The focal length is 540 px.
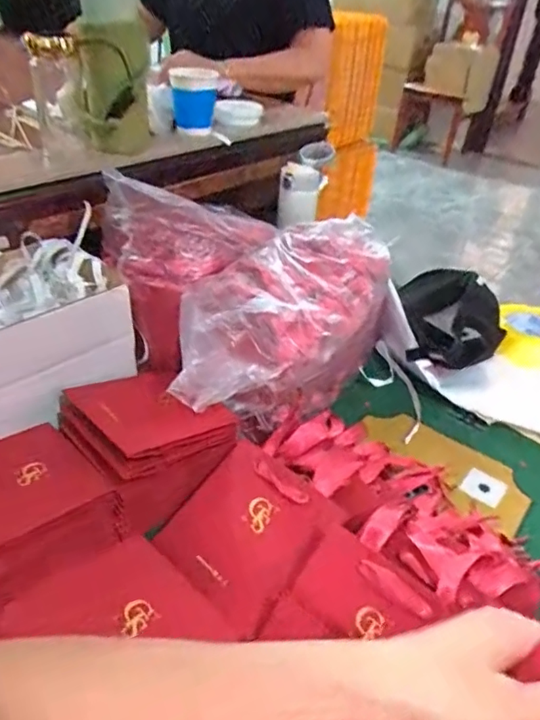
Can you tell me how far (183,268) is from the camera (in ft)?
2.110

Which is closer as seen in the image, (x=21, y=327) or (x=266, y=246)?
(x=21, y=327)

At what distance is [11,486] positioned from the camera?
521mm

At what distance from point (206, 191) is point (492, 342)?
18.87 inches

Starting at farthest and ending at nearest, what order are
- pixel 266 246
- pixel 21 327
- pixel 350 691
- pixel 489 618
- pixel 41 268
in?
1. pixel 266 246
2. pixel 41 268
3. pixel 21 327
4. pixel 489 618
5. pixel 350 691

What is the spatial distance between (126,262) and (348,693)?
51.0 centimetres

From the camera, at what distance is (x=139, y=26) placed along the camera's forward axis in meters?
0.769

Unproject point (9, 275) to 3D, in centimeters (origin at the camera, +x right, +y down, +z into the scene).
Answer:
(-30.3, -9.9, 63.0)

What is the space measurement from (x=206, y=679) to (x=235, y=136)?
0.801 meters

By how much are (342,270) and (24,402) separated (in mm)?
391

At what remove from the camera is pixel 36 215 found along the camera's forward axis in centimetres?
65.9

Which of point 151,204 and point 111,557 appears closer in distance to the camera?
point 111,557

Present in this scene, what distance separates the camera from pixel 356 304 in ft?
2.082

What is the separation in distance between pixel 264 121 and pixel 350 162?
3.087 ft

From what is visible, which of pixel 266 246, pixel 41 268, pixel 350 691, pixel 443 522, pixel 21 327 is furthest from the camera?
pixel 266 246

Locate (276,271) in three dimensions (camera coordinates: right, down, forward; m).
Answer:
(0.007, -0.102, 0.625)

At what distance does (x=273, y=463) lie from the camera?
55.0cm

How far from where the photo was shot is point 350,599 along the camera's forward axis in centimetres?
42.7

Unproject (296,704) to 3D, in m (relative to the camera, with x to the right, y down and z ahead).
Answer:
(0.014, 0.180, 0.283)

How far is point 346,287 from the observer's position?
25.05 inches

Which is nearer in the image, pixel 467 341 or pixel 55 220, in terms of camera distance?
pixel 55 220

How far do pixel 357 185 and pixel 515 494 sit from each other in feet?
4.996

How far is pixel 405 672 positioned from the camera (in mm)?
281
